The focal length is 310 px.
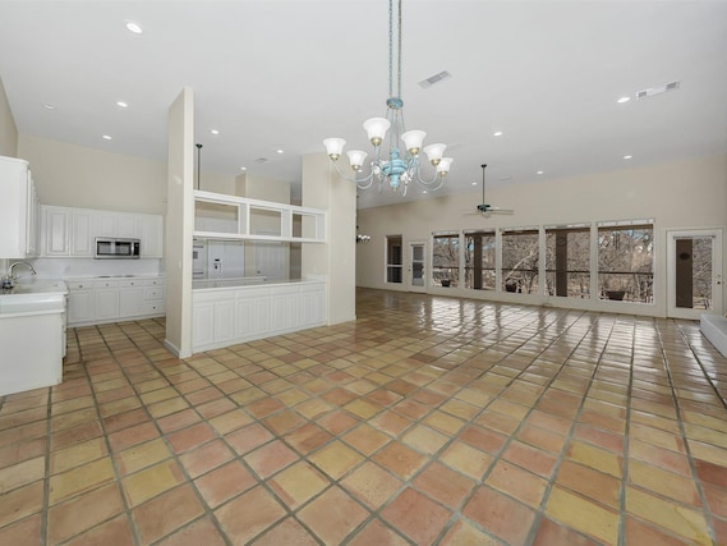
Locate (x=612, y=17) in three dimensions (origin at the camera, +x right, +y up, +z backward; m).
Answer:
(2.07, 2.14, -2.73)

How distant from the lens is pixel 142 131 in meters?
4.83

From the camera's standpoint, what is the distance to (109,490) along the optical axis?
159cm

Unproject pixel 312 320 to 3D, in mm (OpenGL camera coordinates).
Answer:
(-924, -831, -5435)

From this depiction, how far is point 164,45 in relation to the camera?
290cm

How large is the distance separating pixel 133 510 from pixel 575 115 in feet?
20.2

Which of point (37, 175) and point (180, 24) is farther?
point (37, 175)

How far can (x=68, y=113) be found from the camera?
13.8ft

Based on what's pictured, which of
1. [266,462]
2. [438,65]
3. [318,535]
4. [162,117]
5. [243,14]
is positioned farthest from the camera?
[162,117]

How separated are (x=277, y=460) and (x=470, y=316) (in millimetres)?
5510

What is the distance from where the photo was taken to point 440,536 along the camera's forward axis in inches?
56.5

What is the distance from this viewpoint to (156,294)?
5860mm

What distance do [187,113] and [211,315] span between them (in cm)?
254

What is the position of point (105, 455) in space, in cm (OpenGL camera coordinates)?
(-163, -115, -187)

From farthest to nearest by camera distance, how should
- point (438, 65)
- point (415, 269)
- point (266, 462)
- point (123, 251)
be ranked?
1. point (415, 269)
2. point (123, 251)
3. point (438, 65)
4. point (266, 462)

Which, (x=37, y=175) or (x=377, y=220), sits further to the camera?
(x=377, y=220)

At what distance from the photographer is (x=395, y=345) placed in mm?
4397

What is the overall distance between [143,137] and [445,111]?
4.92 meters

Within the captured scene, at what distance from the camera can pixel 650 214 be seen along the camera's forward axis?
23.5 feet

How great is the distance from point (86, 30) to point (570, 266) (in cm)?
991

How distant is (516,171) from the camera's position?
7.48m

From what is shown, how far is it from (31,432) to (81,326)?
3.78m

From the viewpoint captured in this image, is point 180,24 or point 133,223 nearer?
point 180,24
